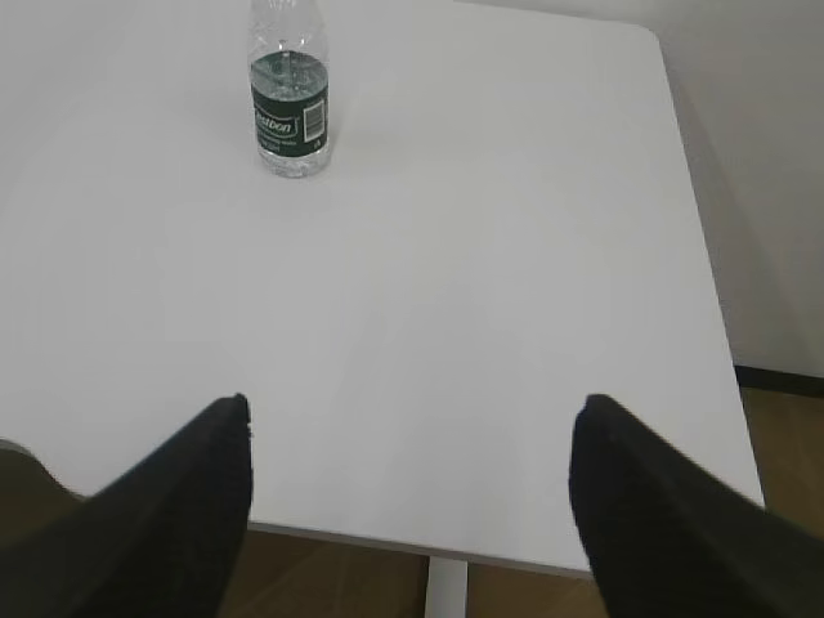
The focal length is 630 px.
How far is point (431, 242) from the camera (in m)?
0.42
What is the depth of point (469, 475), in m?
0.34
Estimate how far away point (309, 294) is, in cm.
39.2
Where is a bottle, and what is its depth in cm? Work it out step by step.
Location: (287, 35)
Edge pixels: (253, 89), (327, 88)
Apparent size = sqrt((327 - 253)^2 + (89 - 88)^2) = 74 px
Real size ≈ 4.7 cm
Depth = focal length * real size / apparent size = 630 * 4.7 / 74 = 40.0 cm
